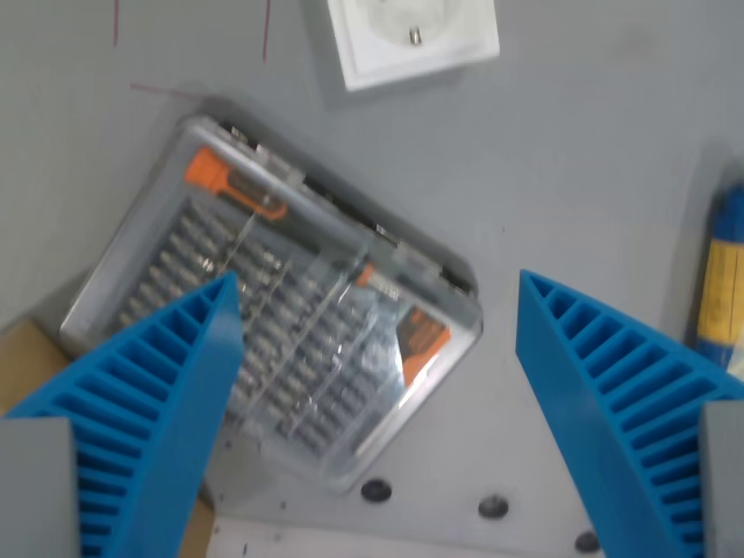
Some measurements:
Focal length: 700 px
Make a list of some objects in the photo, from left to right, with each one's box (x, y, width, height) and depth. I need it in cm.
brown cardboard box: [0, 321, 215, 237]; 34.4 cm
clear plastic screwdriver kit: [62, 116, 420, 375]; 34.7 cm
white power socket: [328, 0, 172, 91]; 26.9 cm

